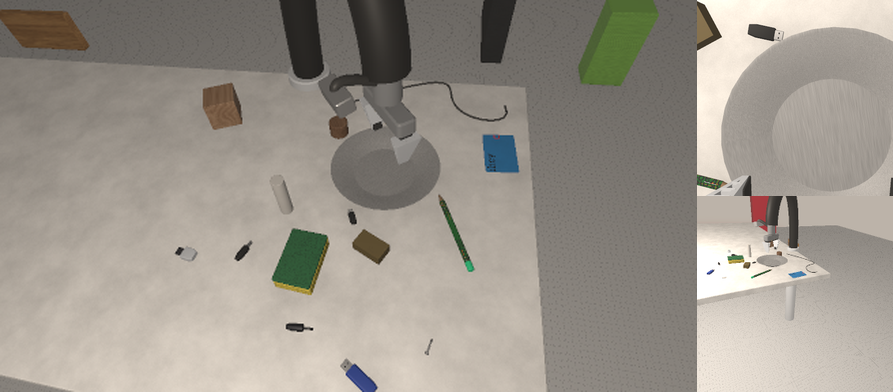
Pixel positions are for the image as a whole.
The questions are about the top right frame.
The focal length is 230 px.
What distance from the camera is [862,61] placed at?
0.178 meters

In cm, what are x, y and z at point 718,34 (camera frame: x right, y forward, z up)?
(-6.2, 18.9, 5.2)

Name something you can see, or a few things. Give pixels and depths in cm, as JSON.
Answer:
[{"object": "plate", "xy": [834, 124], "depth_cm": 19.7}, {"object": "plug", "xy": [765, 32], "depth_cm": 18.6}]

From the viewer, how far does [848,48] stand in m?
0.174

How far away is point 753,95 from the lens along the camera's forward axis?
18.7 centimetres

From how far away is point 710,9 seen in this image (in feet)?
0.631

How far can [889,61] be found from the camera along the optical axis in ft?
0.565

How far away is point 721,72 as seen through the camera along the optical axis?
0.201 meters

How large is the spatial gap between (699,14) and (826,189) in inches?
7.10

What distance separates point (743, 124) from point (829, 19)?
0.112m

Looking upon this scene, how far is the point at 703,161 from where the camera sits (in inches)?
8.57

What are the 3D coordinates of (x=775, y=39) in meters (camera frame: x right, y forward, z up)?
(-0.015, 0.188, 0.048)

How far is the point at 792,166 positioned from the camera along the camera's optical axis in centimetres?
20.7
